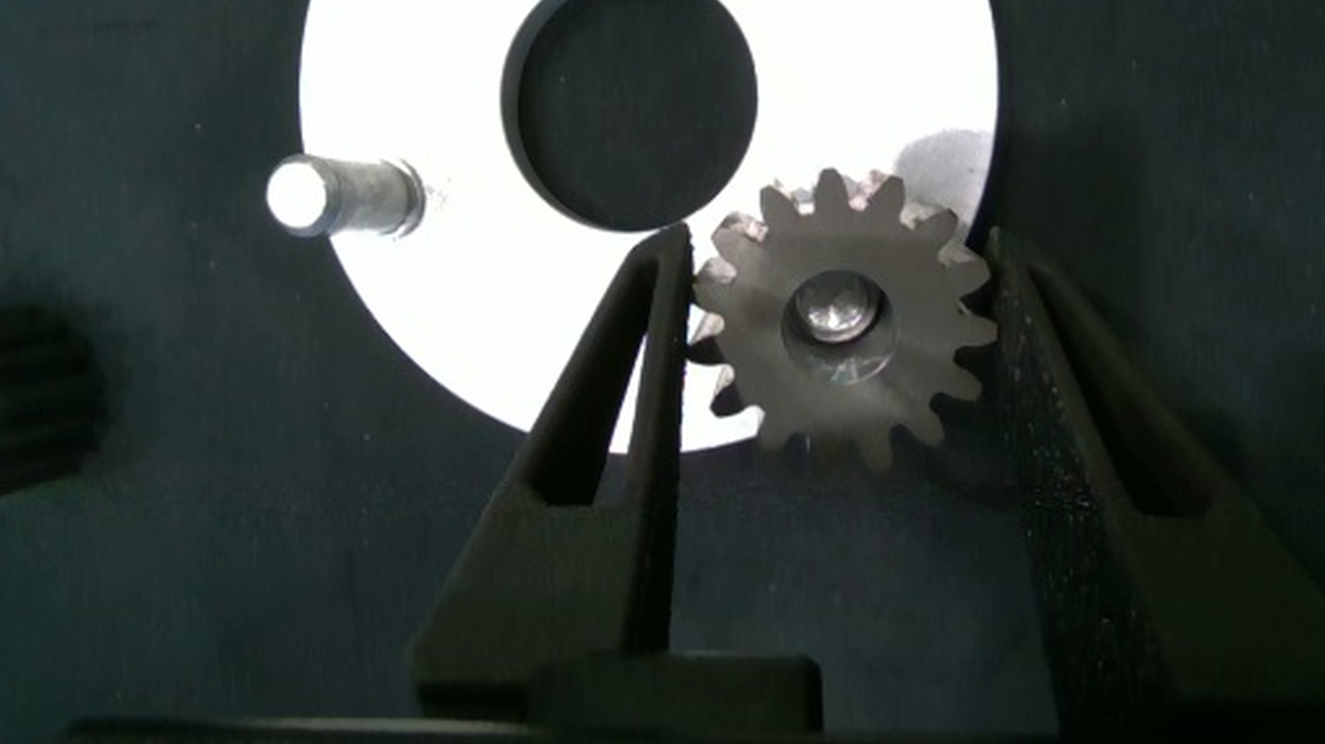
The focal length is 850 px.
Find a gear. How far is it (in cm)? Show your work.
Location: (836, 323)
Opposite edges: (816, 451), (873, 176)
Apparent size = √((873 - 816)² + (451 - 176)²) = 281 px
Real size ≈ 3.8 cm
Distance = focal length × real size / apparent size = 850 × 3.8 / 281 = 11.5 cm
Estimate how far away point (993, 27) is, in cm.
15.6
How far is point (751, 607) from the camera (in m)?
0.17
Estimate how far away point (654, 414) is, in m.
0.09
